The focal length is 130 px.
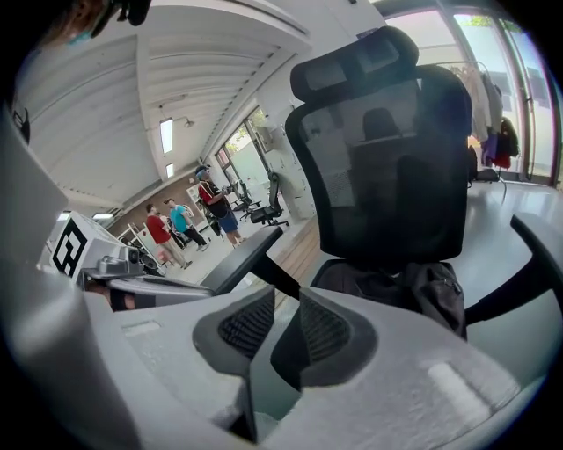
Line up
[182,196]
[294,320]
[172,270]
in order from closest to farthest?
[294,320]
[172,270]
[182,196]

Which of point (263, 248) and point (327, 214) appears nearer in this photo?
point (263, 248)

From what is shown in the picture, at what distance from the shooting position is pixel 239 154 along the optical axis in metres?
3.793

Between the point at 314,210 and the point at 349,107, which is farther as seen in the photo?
the point at 314,210

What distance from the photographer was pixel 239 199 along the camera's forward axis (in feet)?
14.260

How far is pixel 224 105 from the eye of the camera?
230.2cm

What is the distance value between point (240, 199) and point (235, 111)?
259.4 centimetres

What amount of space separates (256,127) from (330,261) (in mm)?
2152

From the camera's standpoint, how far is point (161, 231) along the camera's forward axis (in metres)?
2.518

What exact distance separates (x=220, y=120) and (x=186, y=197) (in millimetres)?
3445

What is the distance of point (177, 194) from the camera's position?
451.9cm

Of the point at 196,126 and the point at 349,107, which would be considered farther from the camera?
the point at 196,126

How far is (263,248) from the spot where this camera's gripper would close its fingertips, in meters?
0.196

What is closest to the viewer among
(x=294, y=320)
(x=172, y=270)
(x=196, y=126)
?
(x=294, y=320)

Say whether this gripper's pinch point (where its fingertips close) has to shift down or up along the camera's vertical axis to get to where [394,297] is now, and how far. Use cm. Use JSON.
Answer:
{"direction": "down", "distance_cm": 13.3}

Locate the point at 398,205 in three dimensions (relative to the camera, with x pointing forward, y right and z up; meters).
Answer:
(0.288, 0.304, 0.043)

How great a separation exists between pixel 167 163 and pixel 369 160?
17.721 ft

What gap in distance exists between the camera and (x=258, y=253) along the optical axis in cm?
28.7

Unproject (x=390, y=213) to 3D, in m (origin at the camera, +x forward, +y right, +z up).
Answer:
(0.311, 0.292, 0.023)

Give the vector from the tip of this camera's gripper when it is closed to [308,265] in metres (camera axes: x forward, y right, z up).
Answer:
(1.222, 0.258, -0.409)

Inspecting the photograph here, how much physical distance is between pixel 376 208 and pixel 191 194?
628.2 cm

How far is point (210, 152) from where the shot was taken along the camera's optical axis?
14.550ft

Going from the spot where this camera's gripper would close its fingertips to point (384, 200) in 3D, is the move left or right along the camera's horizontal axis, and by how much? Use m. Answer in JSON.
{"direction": "right", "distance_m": 0.280}

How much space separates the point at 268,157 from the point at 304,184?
82.3 cm

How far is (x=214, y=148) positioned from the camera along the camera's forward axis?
412.4cm

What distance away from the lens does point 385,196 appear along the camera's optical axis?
304 mm

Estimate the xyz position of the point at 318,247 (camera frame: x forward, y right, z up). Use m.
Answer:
(1.483, 0.398, -0.299)
